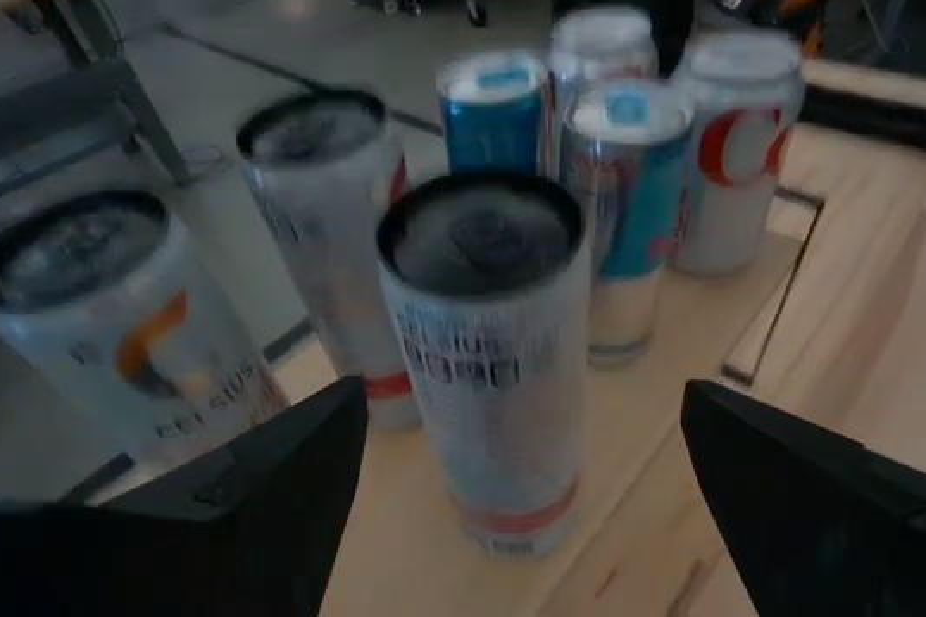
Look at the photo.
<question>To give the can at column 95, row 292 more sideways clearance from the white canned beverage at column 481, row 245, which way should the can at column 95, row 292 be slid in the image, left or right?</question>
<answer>left</answer>
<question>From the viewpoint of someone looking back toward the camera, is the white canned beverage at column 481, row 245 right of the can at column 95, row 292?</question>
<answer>no</answer>
